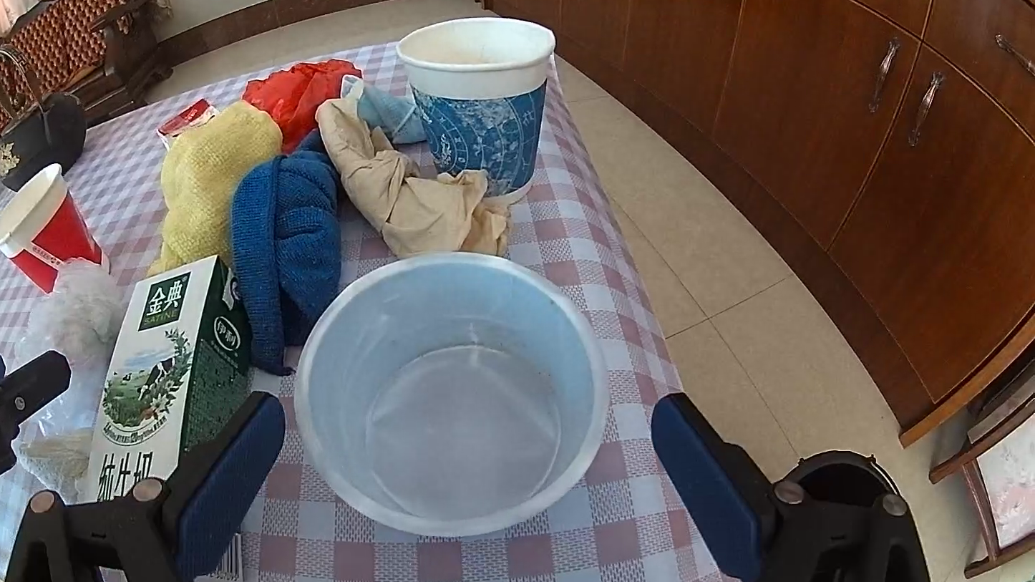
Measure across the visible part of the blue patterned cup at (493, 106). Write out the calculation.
Actual size ≈ 6.1 cm
Edge pixels: (411, 93), (543, 114)
Size in the image = sqrt((543 - 411)^2 + (114 - 93)^2) = 134 px
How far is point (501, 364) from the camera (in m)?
0.17
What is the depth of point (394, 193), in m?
0.20
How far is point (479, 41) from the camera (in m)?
0.20
